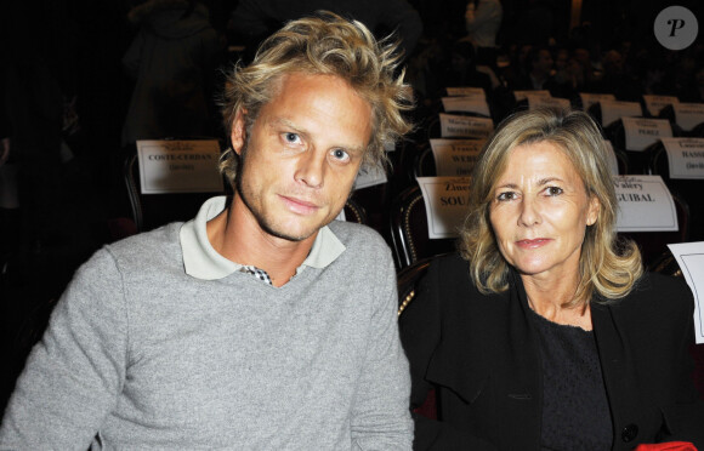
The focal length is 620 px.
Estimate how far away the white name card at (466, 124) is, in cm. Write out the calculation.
Endpoints: (440, 125), (494, 126)
Physical size ≈ 34.3 cm
Apparent size = √((494 - 440)² + (126 - 125)²) = 54 px
Depth = focal length × physical size / apparent size = 620 × 34.3 / 54 = 393.8 cm
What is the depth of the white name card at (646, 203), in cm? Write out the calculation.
Endpoints: (616, 210), (676, 210)
Physical size ≈ 22.4 cm
Apparent size = 676 - 616 = 60 px
Depth = focal length × physical size / apparent size = 620 × 22.4 / 60 = 231.5 cm
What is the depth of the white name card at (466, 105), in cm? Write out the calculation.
Endpoints: (441, 102), (489, 107)
Physical size ≈ 37.7 cm
Apparent size = √((489 - 441)² + (107 - 102)²) = 48 px
Depth = focal length × physical size / apparent size = 620 × 37.7 / 48 = 487.0 cm
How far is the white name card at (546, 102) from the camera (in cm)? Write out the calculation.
Endpoints: (528, 102), (570, 103)
Physical size ≈ 37.3 cm
Apparent size = √((570 - 528)² + (103 - 102)²) = 42 px
Depth = focal length × physical size / apparent size = 620 × 37.3 / 42 = 550.6 cm
